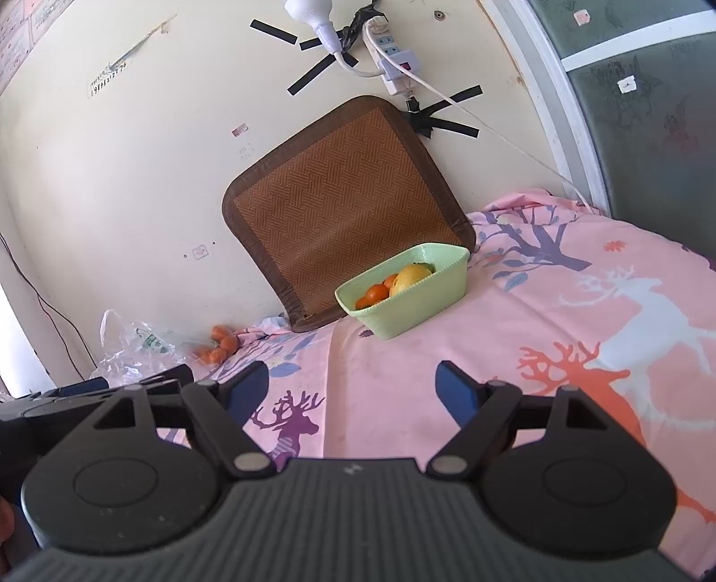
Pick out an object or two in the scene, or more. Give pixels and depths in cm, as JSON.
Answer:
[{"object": "bowl", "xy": [416, 314], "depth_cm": 40.3}, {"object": "small oranges", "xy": [219, 347], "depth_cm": 66.2}]

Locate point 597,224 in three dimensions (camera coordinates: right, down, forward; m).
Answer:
(0.358, -0.096, 0.385)

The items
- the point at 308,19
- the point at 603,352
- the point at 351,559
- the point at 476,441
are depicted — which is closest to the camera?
the point at 351,559

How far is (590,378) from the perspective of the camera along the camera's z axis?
0.653 feet

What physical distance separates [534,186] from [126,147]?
888 mm

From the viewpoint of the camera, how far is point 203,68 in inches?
20.46

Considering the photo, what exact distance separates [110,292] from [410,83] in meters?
0.83

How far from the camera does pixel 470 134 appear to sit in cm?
56.5

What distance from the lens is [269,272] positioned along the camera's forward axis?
2.151 feet

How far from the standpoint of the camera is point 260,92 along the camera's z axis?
543 mm

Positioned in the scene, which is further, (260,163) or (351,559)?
(260,163)

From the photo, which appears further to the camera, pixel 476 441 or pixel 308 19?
pixel 308 19

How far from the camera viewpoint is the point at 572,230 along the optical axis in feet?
1.32

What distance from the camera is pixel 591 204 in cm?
53.4

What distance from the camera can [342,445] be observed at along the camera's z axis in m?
0.27

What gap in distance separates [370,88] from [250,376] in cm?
59.0

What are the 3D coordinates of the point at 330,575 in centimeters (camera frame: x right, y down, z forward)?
(-0.3, 3.8, 3.2)

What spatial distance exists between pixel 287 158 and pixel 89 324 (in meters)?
0.72
